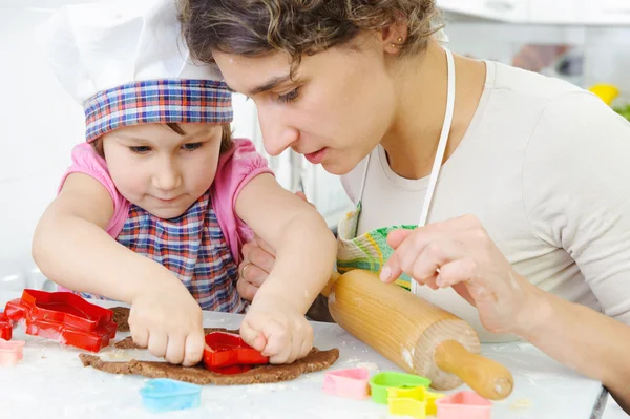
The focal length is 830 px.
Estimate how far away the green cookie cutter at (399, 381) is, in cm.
81.9
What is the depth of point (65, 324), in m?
0.944
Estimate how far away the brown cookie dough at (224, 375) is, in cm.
84.6
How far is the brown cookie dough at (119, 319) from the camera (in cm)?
104.6
